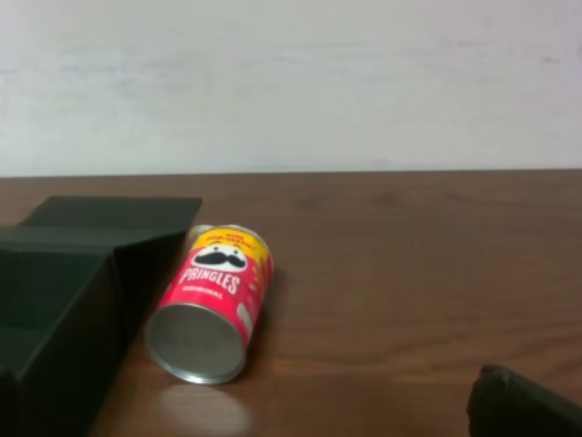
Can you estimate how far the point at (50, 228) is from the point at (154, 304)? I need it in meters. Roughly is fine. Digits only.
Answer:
0.19
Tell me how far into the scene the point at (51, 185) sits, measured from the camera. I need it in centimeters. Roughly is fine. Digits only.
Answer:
60
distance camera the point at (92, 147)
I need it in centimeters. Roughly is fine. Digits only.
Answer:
60
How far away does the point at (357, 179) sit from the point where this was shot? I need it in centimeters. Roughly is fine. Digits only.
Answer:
60
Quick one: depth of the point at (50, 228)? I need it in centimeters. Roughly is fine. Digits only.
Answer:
49
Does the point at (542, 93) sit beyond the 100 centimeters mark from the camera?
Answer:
no
